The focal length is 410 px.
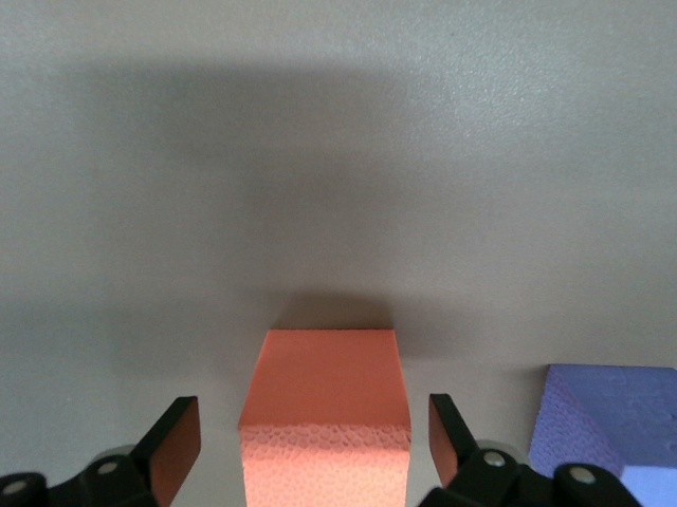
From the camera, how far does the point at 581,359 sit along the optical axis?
0.20m

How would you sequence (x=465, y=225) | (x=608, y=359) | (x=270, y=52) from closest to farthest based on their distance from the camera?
(x=270, y=52)
(x=465, y=225)
(x=608, y=359)

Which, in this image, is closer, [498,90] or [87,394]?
[498,90]

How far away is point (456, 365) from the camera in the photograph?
19.8cm

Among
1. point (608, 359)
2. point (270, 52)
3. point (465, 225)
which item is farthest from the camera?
point (608, 359)

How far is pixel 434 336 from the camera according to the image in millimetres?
193

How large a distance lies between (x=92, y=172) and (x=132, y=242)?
3.3 centimetres

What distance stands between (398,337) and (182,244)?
0.352 feet

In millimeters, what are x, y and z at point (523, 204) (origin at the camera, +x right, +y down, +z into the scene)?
(75, -21, 168)

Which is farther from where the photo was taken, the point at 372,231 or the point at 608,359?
the point at 608,359

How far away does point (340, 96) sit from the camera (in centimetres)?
15.5

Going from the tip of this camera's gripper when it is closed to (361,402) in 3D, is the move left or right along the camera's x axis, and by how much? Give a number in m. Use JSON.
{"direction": "right", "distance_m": 0.018}

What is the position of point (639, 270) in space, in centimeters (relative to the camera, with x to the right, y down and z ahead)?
(13.1, 0.7, 17.7)

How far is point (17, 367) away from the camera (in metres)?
0.21

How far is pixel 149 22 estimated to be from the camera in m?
0.15

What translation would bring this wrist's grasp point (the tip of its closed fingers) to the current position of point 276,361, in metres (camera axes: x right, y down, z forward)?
(-0.017, -0.015, 0.009)

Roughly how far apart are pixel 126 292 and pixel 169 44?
109mm

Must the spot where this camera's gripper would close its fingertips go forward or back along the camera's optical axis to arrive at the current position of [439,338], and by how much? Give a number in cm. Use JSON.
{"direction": "forward", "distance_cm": 3.0}

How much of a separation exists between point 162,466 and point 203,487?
0.453ft

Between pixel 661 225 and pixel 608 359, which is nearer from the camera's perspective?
pixel 661 225

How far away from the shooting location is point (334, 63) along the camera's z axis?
0.15m

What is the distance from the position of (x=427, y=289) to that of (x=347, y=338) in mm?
43

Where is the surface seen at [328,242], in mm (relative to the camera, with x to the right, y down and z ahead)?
(-6, -6, 178)

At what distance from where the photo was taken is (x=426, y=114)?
0.16 meters

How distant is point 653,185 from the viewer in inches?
6.44

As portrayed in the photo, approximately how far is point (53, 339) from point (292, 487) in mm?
142

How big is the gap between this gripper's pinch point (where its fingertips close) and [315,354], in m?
0.02
